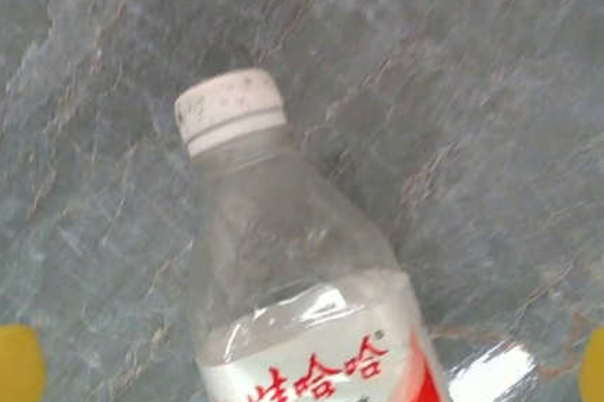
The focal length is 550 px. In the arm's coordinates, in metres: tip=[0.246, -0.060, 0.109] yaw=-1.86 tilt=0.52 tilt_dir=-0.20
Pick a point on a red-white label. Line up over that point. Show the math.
Red-white label: pixel (324, 374)
Going straight down, the gripper lands at: (320, 300)
Offset right in the image ≈ 0.002 m
Offset up in the image ≈ -0.017 m
Image right, in the arm's axes = (cos(yaw), sin(yaw)) = (cos(-1.86), sin(-1.86)) = (-0.285, -0.958)
Image up, in the arm's axes = (-sin(yaw), cos(yaw)) = (0.958, -0.285)
Move = offset right × image right + offset up × image up = 0.002 × (-0.285, -0.958) + (-0.017) × (0.958, -0.285) = (-0.017, 0.003) m
Target = tip + move = (0.246, -0.060) + (-0.017, 0.003) = (0.229, -0.057) m
Length of the move = √((-0.017)² + 0.003²) = 0.017 m
Lined up already (within 0.02 m)? 0.017 < 0.02, so yes
